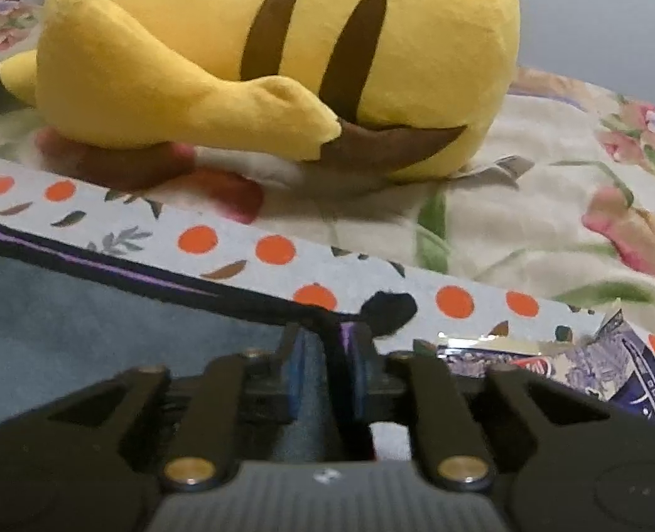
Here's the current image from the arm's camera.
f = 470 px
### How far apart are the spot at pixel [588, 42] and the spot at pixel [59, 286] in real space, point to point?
148.4 cm

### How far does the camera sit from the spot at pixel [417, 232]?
32.7 cm

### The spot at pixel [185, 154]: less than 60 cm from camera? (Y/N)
Y

